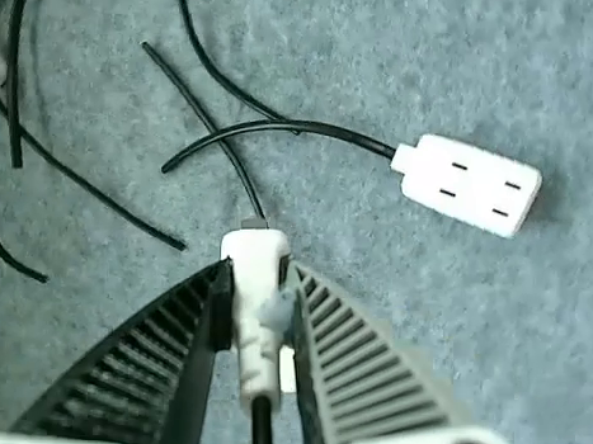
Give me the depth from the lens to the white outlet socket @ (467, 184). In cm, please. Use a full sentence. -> From the lens, the white outlet socket @ (467, 184) is about 22.8cm away.
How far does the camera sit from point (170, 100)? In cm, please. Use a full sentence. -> In camera coordinates, point (170, 100) has a depth of 28.0cm.
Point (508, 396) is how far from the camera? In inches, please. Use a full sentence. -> The camera is separated from point (508, 396) by 10.9in.
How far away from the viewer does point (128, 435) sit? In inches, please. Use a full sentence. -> Measured from the camera, point (128, 435) is 3.2in away.
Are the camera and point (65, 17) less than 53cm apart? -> yes
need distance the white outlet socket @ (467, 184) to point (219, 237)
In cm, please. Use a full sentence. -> The actual distance between the white outlet socket @ (467, 184) and point (219, 237) is close to 12.9cm.
